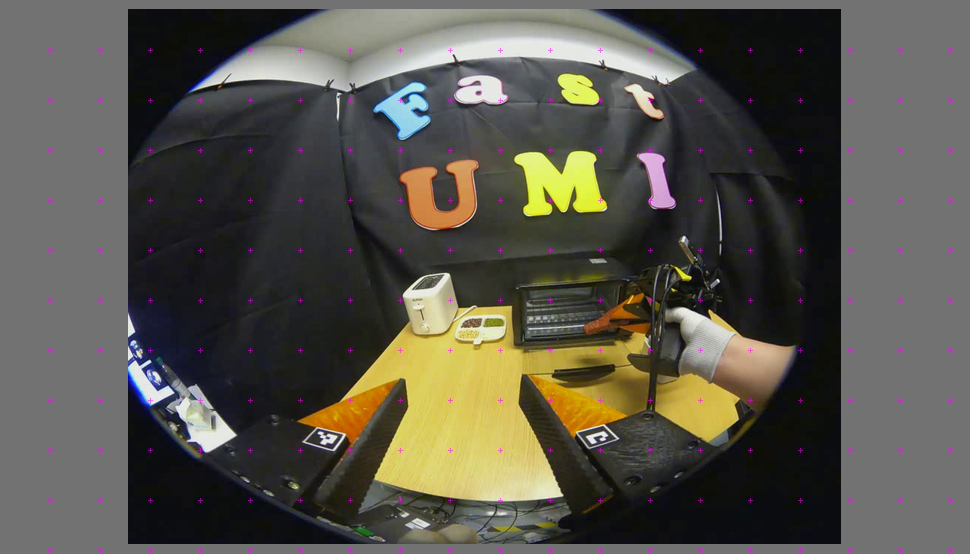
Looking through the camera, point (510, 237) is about 0.835 m away.
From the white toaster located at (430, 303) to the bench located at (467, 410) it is 0.357 m.
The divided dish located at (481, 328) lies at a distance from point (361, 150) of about 0.864 m.
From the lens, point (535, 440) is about 0.295 m away.
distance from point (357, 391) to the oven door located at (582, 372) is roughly 0.490 m
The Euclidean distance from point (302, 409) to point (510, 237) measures 1.052 m.
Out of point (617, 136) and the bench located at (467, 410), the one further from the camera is point (617, 136).
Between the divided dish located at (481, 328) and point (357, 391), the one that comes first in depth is point (357, 391).
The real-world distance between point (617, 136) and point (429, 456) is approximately 1.218 m.
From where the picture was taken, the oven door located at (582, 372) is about 0.403 m away.
